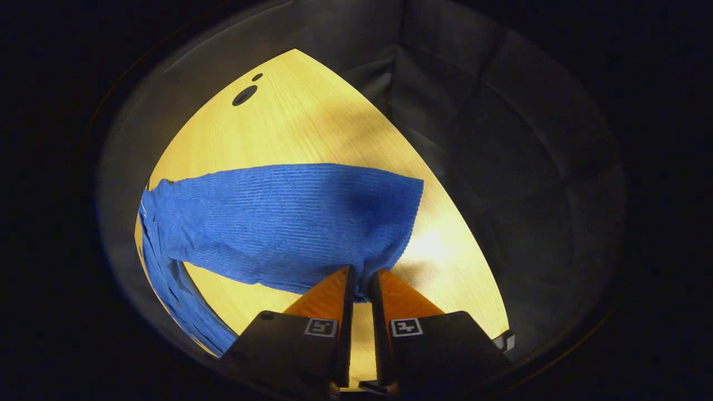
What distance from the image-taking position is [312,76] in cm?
19.4

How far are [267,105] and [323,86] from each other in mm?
88

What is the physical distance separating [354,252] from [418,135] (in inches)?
19.56

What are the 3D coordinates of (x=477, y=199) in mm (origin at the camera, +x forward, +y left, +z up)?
(439, -349, 20)

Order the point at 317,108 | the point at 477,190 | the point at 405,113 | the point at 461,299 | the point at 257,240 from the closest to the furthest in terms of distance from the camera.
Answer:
the point at 461,299, the point at 257,240, the point at 317,108, the point at 477,190, the point at 405,113

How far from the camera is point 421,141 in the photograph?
0.496 meters

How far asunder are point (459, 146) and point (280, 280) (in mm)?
521

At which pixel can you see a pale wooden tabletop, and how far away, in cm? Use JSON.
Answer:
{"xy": [301, 123], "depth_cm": 17.6}

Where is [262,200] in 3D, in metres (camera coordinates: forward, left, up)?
(0.154, 0.092, 0.005)

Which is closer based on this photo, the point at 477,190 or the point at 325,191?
the point at 325,191

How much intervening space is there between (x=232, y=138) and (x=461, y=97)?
1.631 feet

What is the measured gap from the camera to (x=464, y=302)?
0.394 ft

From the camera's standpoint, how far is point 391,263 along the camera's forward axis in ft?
0.439

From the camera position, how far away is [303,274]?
13.7 centimetres

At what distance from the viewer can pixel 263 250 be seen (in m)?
0.149

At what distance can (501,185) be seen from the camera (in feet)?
1.143

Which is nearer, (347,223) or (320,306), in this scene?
(320,306)

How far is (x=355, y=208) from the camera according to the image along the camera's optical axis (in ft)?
0.470
